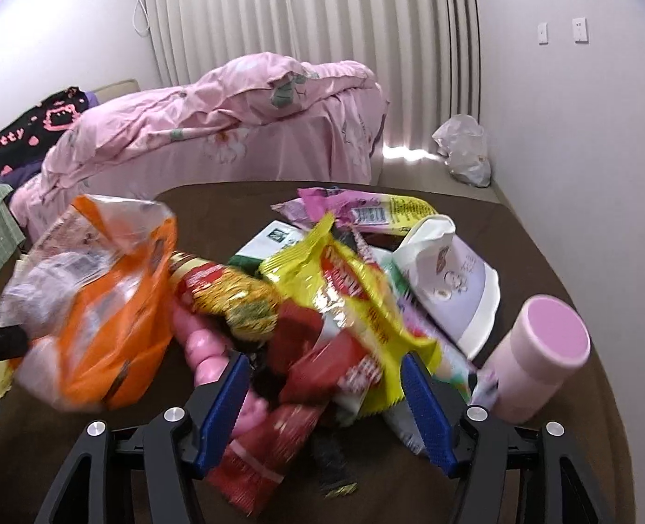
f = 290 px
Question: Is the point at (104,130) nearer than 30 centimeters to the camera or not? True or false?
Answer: false

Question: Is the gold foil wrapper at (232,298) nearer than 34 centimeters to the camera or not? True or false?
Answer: true

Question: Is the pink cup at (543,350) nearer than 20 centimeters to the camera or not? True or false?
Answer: true

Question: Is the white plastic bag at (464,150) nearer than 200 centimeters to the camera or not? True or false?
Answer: true

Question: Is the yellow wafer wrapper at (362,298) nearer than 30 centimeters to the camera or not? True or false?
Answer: true

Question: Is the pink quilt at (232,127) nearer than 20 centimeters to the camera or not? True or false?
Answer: false

